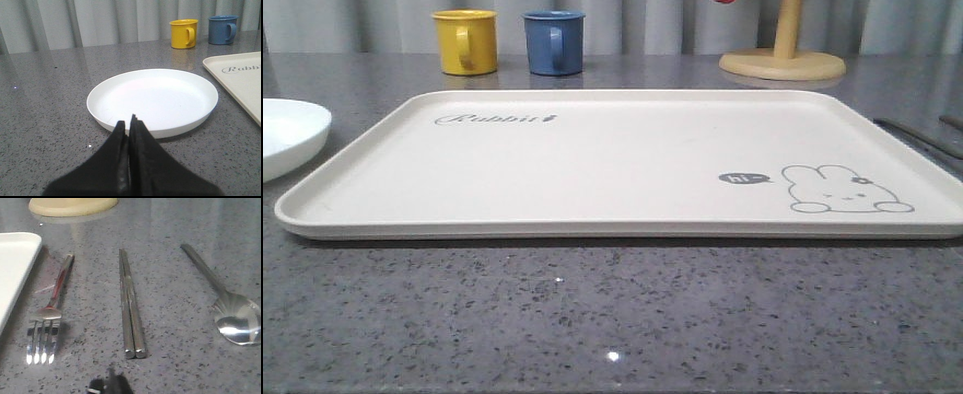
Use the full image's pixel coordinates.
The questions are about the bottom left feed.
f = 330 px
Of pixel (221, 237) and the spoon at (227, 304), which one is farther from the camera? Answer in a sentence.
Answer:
Checking the spoon at (227, 304) against pixel (221, 237), the farther from the camera turns out to be pixel (221, 237).
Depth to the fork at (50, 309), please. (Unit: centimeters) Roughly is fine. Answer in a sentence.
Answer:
The camera is separated from the fork at (50, 309) by 25cm.
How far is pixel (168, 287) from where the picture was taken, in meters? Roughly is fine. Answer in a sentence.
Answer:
Relative to the camera, pixel (168, 287) sits at a depth of 0.30m.
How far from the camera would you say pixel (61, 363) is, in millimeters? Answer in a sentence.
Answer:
The distance from the camera to pixel (61, 363) is 218mm.
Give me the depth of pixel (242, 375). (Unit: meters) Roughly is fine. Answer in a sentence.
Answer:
From the viewpoint of this photo, pixel (242, 375) is 0.21m away.
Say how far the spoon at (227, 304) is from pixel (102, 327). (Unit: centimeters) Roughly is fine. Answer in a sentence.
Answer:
The spoon at (227, 304) and pixel (102, 327) sit about 10cm from each other.
